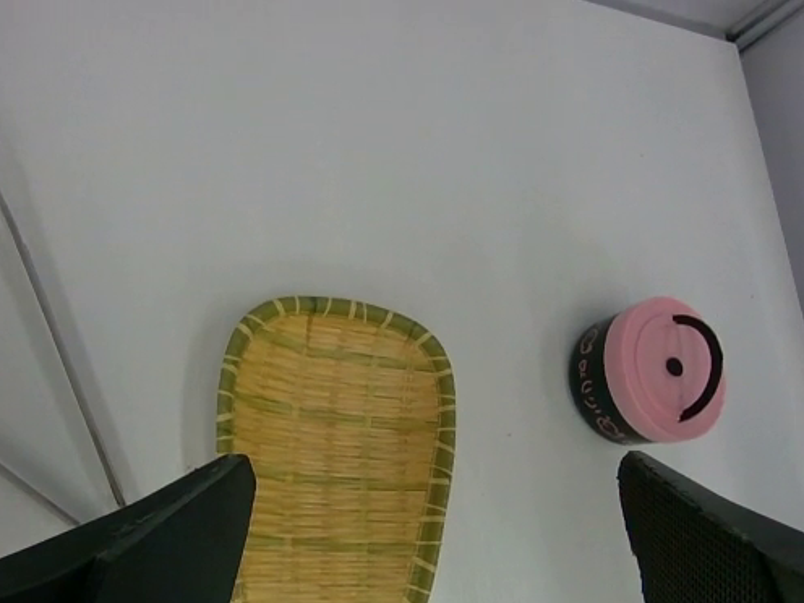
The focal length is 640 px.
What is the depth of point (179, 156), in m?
0.439
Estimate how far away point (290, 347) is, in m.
0.433
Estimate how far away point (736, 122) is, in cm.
76.7
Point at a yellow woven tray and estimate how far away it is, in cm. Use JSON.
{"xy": [337, 386], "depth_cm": 45.3}
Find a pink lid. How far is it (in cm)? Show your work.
Location: (662, 362)
Edge pixels: (653, 298), (674, 439)
Size in the image = sqrt((674 - 653)^2 + (439 - 298)^2) = 143 px
Actual size ≈ 11.9 cm
Depth = focal length * actual size / size in the image = 640 * 11.9 / 143 = 53.3 cm
